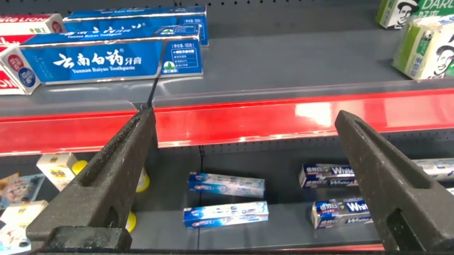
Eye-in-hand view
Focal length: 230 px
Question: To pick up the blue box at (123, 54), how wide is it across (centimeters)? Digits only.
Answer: 5.3

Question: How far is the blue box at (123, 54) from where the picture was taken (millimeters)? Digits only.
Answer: 242

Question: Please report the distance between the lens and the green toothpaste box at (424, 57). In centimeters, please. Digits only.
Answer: 22.0

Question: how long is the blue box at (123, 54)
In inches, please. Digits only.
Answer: 7.2

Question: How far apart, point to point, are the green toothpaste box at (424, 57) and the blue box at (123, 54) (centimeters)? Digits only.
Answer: 29.8

